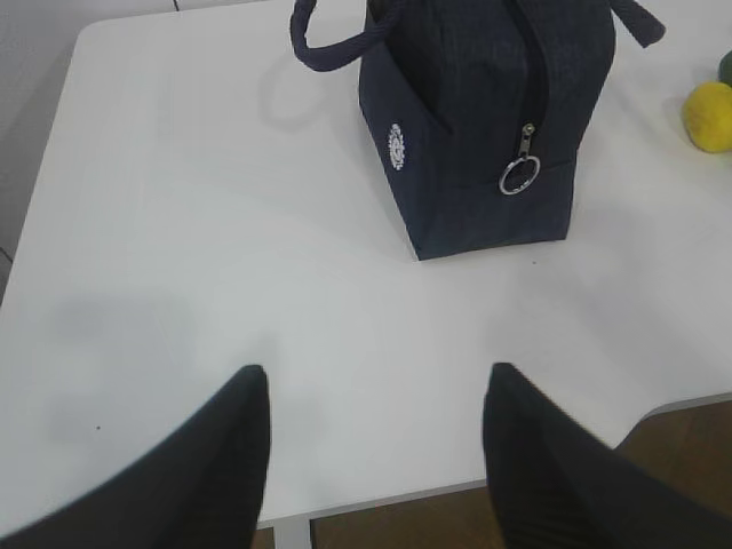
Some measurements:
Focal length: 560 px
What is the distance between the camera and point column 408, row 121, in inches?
Somewhere near 15.4 in.
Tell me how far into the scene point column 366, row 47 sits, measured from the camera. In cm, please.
About 39.1 cm from the camera.
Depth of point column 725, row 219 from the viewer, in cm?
47.5 cm from the camera.
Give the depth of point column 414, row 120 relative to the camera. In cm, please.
Roughly 38.2 cm.
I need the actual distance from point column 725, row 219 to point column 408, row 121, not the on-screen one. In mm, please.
Around 290 mm.
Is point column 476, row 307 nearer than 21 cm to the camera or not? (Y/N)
N
